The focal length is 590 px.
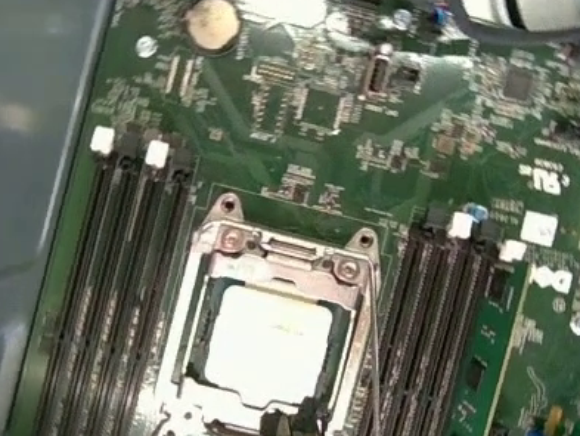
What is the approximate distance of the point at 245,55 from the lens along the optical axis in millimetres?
228

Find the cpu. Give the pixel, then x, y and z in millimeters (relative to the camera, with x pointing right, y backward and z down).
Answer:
[267, 343], at (-9, -225, 48)

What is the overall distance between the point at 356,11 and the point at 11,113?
5.37 inches

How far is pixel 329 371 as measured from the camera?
234 mm

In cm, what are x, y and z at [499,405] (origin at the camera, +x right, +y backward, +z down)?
(8.4, -24.2, 7.6)

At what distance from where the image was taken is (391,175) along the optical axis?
0.770ft

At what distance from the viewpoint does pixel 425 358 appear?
23.5 centimetres

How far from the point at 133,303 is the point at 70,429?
56mm

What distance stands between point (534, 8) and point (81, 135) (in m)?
0.195

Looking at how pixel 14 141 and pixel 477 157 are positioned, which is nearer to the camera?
pixel 14 141

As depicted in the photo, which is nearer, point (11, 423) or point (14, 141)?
point (14, 141)

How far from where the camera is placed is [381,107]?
233 millimetres

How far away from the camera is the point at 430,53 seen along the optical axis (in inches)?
9.20

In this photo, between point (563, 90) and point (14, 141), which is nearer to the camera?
point (14, 141)

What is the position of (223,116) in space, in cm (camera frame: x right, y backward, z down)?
(-2.6, -22.8, -4.0)

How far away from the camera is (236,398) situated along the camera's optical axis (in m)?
0.226

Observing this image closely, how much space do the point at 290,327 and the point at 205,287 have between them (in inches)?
1.40

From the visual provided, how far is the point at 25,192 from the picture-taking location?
0.190 metres
